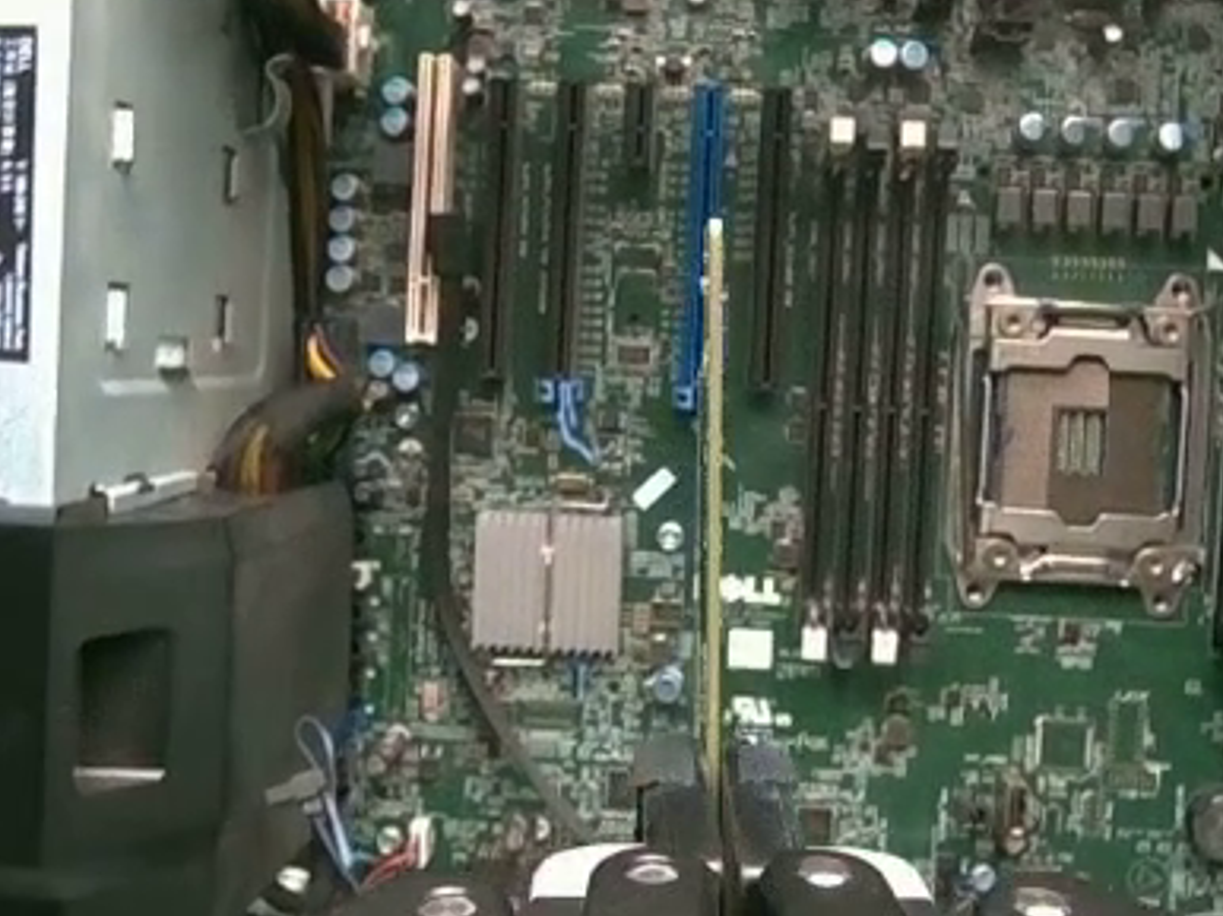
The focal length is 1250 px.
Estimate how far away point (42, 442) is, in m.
0.24
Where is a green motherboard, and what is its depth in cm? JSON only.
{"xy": [1056, 198], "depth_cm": 37.1}
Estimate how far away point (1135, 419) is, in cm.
37.1
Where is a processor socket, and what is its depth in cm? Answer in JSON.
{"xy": [1078, 461], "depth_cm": 37.2}
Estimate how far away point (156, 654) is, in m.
0.26
